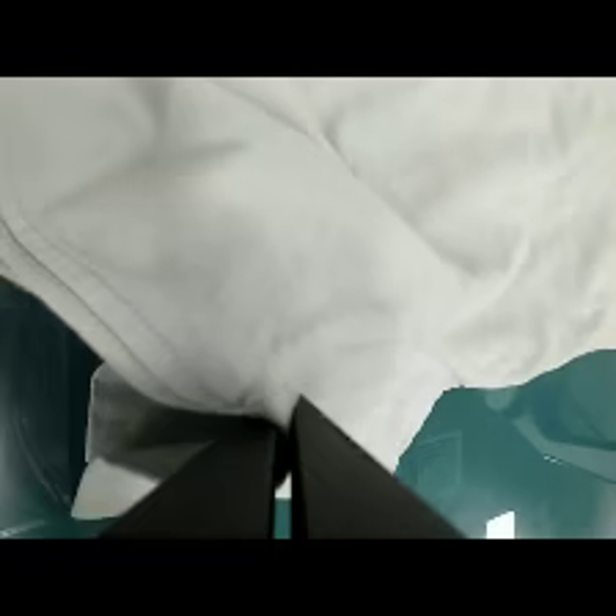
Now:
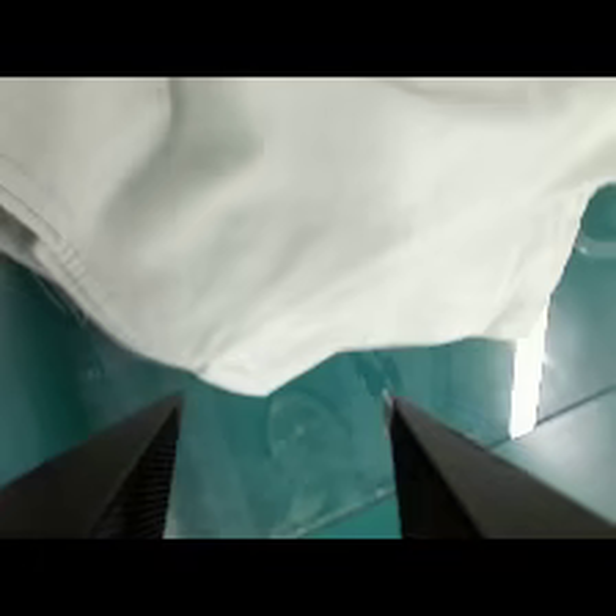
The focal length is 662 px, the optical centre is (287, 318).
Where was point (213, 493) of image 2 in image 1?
out of view
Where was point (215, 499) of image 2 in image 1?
out of view
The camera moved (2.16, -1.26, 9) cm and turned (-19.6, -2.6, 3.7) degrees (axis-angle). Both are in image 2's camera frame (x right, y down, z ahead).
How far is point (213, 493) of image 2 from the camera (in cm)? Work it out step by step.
Match in image 1: out of view, so can't triangulate
Depth by eye: about 33.5 cm
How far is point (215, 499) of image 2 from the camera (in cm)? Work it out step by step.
Match in image 1: out of view, so can't triangulate
Depth by eye: about 33.7 cm
